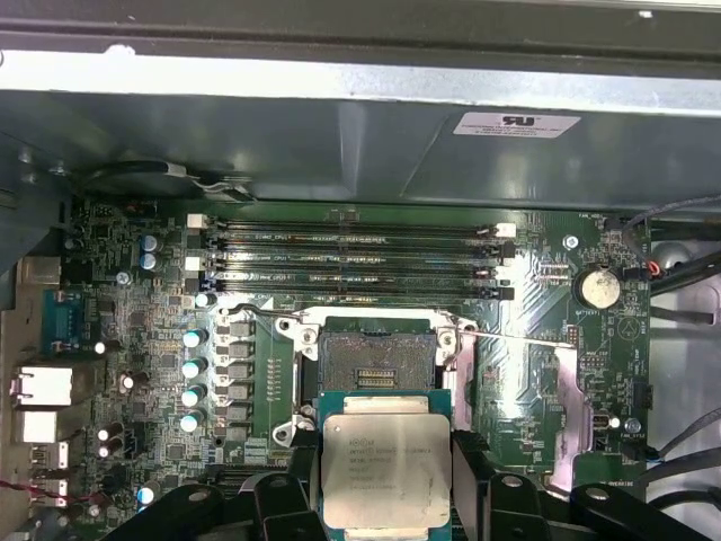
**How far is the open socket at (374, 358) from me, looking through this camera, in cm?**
Roughly 22.6 cm.

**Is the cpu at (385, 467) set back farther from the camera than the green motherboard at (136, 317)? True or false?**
False.

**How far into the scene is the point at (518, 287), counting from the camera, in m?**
Roughly 0.232 m.

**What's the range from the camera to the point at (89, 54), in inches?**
Roughly 3.1 in.

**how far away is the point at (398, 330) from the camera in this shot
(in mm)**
Roughly 228 mm.

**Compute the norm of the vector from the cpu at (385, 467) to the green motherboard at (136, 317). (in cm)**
Roughly 15.1 cm.

